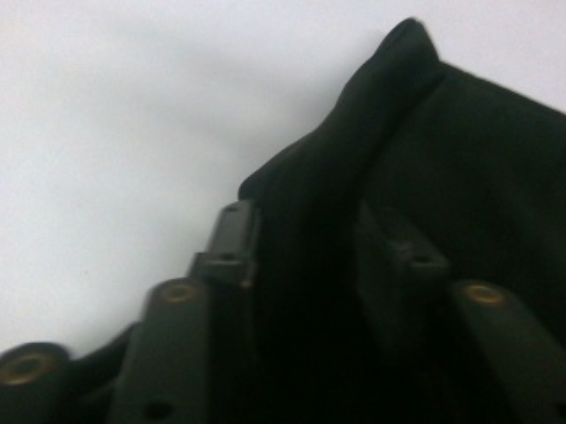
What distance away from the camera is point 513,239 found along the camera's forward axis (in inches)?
3.98

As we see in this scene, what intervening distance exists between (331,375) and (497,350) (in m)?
0.04

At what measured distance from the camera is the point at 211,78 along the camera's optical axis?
141mm

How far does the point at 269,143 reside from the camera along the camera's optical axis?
0.13m

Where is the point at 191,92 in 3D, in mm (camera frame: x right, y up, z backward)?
(-33, 44, -139)

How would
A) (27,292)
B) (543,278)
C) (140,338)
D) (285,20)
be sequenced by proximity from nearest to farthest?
(140,338) → (543,278) → (27,292) → (285,20)

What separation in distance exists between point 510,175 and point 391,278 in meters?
0.06

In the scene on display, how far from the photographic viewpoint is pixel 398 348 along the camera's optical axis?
0.08m

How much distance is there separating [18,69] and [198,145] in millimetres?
78

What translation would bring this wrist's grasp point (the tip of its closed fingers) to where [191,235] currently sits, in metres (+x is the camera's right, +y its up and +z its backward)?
(-0.034, -0.001, -0.011)

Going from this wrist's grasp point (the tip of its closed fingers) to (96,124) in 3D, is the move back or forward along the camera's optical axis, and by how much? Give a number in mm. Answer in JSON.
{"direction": "forward", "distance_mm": 22}

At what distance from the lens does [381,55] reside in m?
0.13

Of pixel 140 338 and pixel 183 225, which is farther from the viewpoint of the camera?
pixel 183 225

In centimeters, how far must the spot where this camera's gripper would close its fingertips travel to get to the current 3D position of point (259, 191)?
1.7

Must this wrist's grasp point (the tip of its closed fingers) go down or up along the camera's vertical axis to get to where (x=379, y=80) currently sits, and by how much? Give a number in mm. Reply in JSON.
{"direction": "up", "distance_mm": 46}

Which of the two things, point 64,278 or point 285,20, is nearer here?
point 64,278

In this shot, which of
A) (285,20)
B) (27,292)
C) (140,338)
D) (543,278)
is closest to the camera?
(140,338)

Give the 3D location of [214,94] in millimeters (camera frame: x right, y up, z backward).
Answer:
(-25, 43, -139)

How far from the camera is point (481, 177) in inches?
4.35

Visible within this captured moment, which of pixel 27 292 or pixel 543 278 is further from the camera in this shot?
pixel 27 292

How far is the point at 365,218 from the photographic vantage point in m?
0.10

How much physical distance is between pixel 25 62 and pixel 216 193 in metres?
0.09

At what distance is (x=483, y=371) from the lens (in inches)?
2.22

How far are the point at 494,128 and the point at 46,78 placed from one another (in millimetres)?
155

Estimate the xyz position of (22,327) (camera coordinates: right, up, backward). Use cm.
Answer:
(-8.1, -3.6, -11.5)

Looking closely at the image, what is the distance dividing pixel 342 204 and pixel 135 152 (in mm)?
75

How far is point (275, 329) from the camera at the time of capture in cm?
9.1
